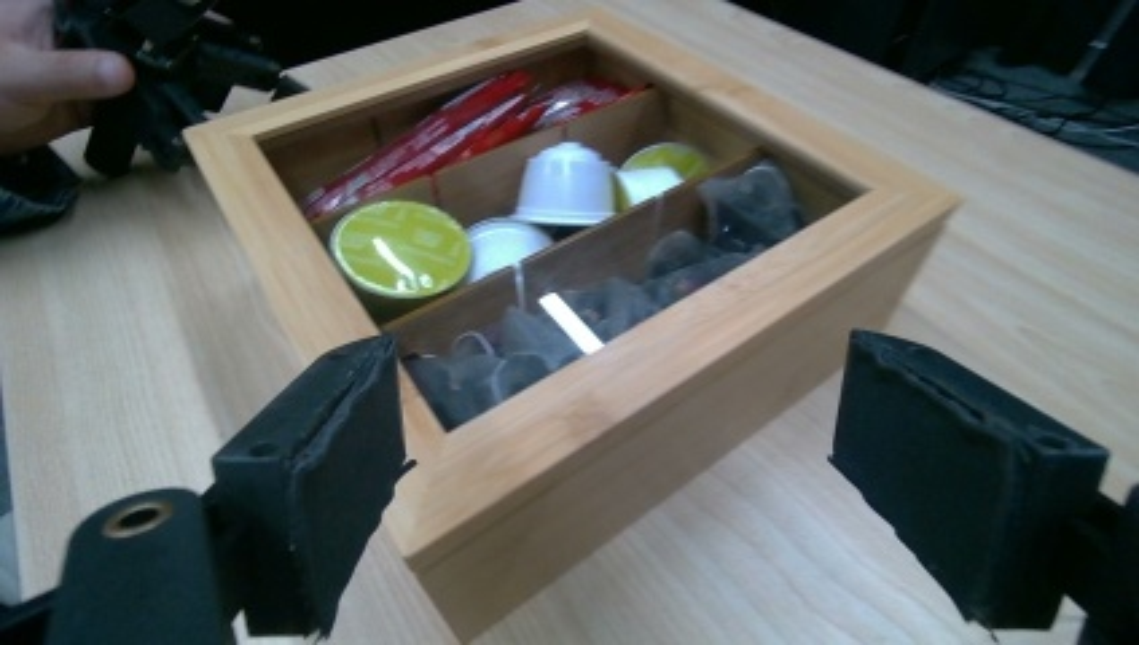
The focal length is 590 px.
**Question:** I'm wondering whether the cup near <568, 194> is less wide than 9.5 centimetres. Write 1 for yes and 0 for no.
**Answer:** 1

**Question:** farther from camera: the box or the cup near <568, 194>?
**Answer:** cup

